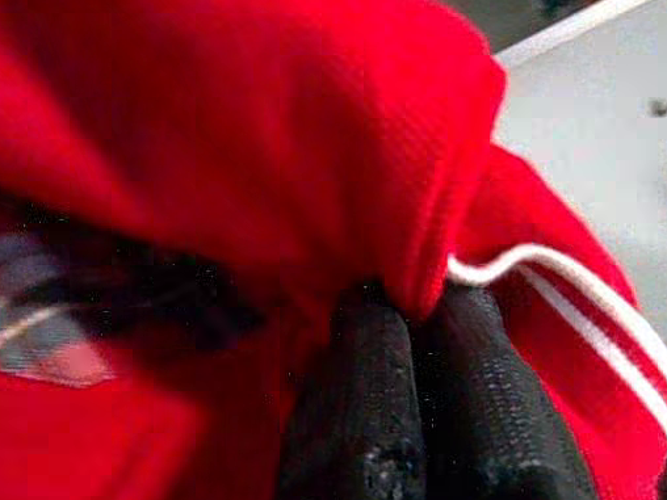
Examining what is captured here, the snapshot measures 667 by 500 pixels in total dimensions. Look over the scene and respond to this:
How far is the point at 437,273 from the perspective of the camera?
0.252 ft

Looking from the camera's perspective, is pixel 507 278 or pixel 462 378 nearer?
pixel 462 378

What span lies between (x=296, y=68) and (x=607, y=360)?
0.230 ft

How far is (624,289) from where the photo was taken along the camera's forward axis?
0.090m

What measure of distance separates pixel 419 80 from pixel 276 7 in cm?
2.4

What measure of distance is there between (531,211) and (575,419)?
0.123 feet

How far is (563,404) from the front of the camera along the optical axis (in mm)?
92

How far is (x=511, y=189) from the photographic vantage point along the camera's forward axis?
0.085m

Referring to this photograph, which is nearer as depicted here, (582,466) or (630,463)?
(582,466)

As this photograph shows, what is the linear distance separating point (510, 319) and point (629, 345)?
2.0 cm

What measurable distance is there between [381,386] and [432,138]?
0.033 m

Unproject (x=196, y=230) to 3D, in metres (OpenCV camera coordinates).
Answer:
(-0.025, -0.004, 0.096)

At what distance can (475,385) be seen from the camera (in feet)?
0.209

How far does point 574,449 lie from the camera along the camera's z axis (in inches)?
2.37

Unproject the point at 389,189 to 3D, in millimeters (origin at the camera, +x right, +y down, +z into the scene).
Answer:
(8, -8, 72)

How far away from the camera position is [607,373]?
0.290 ft

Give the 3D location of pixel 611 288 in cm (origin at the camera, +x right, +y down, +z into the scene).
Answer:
(4.9, 0.7, 9.0)

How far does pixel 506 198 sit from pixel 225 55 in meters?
0.049

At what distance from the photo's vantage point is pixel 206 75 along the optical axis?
0.264 feet

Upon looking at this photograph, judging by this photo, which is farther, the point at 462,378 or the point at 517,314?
the point at 517,314

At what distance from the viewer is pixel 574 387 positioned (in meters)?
0.091
